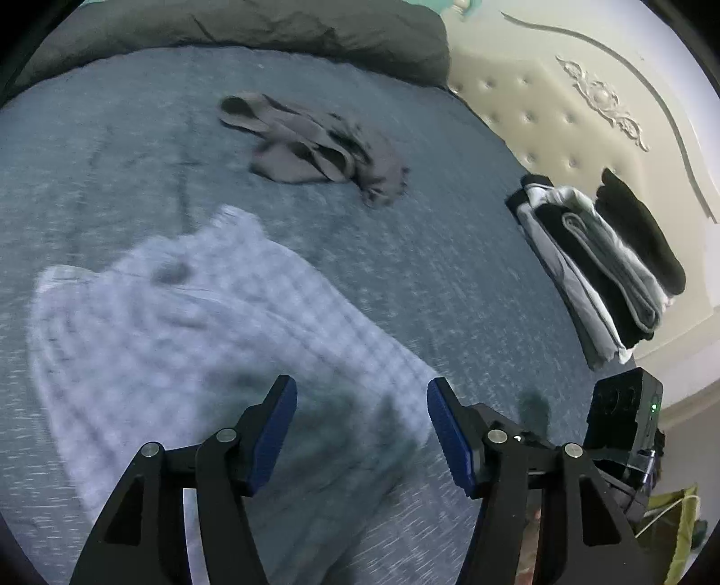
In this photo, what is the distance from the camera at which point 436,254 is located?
30.7cm

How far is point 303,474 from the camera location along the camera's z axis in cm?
14.9

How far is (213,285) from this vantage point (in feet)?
0.546

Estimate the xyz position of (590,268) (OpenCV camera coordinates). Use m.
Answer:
(0.385, -0.064, 0.345)

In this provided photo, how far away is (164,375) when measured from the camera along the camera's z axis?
0.130m

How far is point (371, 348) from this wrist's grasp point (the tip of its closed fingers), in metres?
0.079

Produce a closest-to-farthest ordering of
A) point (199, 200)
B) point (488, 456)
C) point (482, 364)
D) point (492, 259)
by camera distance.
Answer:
point (488, 456)
point (199, 200)
point (482, 364)
point (492, 259)

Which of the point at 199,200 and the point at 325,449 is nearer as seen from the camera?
the point at 325,449

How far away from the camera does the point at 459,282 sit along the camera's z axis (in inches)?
12.00

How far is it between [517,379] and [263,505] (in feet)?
0.921

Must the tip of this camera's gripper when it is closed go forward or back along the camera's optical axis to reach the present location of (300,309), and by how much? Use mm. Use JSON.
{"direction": "forward", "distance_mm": 60}

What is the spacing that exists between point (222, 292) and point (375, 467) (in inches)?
6.20

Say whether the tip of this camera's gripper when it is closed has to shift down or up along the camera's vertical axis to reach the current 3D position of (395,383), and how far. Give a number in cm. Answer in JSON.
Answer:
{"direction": "down", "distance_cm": 2.4}

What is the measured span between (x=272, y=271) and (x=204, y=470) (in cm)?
15.2

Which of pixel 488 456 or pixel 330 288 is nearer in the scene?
pixel 488 456

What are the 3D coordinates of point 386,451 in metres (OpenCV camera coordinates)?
(0.019, 0.104, 0.180)

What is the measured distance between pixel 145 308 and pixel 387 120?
1.659 feet

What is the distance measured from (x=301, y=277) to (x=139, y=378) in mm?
133

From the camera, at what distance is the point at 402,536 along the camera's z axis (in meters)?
0.153

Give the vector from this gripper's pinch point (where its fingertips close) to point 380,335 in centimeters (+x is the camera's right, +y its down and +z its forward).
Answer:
(1.6, -1.3, 8.7)

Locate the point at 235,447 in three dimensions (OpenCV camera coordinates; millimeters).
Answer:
(-37, 41, 68)

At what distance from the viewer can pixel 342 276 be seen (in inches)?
9.22

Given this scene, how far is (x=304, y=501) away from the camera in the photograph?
5.51 inches

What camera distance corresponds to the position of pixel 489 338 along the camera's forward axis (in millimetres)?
285

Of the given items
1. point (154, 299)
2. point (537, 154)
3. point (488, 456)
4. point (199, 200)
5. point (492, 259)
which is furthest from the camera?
point (537, 154)

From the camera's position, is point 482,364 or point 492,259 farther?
point 492,259

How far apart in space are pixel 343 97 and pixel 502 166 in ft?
1.424
